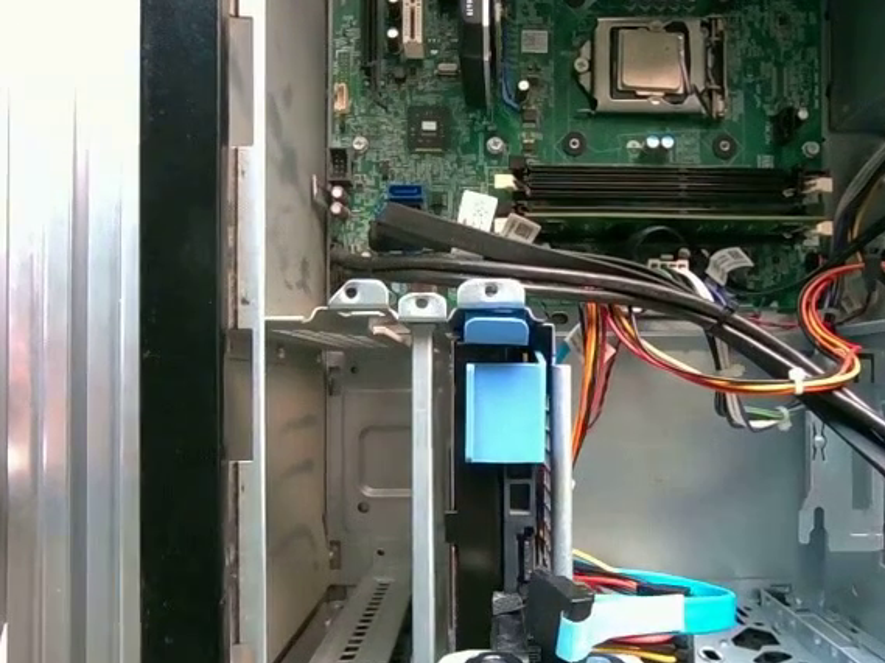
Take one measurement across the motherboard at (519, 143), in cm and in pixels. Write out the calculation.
Actual size ≈ 24.4 cm
Edges: (330, 143), (823, 143)
Apparent size = 823 - 330 = 493 px
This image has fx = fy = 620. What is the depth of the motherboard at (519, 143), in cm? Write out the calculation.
Distance = focal length · actual size / apparent size = 620 · 24.4 / 493 = 30.7 cm
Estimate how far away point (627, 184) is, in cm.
29.5
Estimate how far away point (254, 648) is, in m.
0.15
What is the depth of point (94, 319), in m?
0.31
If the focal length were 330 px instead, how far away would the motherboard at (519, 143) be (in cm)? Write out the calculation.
Distance = focal length · actual size / apparent size = 330 · 24.4 / 493 = 16.3 cm
